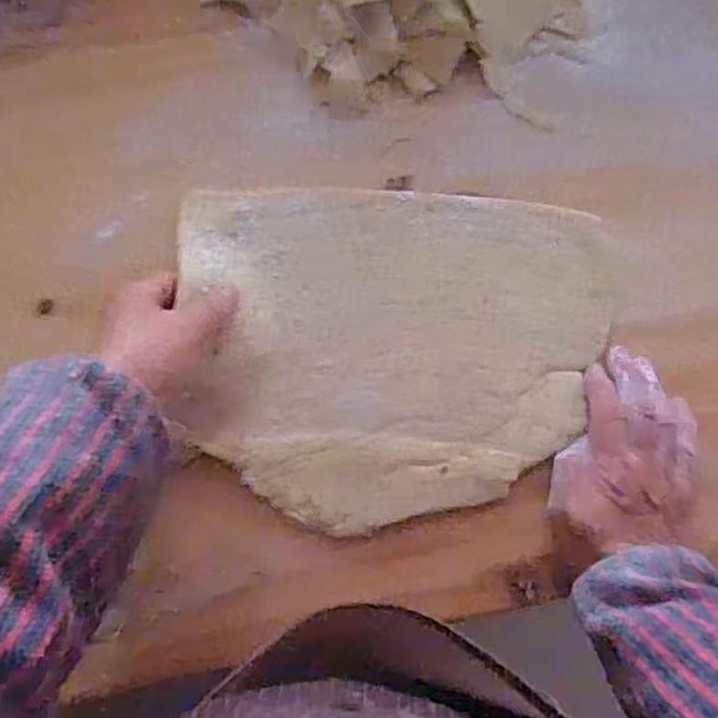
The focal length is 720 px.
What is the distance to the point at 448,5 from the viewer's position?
0.528 m

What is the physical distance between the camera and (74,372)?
0.377 metres

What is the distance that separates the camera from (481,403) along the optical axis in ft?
1.652

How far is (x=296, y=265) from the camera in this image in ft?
1.714

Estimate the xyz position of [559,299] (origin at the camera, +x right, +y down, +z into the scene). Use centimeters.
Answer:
(14.4, -4.2, 51.4)

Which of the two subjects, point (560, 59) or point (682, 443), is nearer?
point (682, 443)

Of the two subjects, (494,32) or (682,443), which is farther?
(494,32)

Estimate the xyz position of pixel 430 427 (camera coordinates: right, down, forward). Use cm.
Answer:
(5.0, 4.7, 50.3)

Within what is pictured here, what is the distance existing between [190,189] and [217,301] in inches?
4.20

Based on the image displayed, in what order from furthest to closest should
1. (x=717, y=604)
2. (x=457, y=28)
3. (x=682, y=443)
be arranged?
(x=457, y=28) > (x=682, y=443) > (x=717, y=604)

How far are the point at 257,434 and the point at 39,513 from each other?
18.0cm

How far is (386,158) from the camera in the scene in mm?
549

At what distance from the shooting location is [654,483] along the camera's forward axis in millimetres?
462

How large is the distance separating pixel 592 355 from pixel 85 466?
13.21 inches

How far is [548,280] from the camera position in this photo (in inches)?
20.36

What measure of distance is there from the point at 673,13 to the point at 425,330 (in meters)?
0.323

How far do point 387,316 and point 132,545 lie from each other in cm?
22.9

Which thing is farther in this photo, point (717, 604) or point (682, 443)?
point (682, 443)

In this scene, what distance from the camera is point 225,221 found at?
0.528 meters

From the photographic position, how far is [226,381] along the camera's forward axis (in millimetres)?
507

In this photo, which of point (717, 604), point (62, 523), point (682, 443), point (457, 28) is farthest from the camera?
point (457, 28)

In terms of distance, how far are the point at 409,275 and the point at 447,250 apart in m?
0.033

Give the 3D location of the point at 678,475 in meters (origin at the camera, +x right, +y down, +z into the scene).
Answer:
(0.209, 0.076, 0.470)
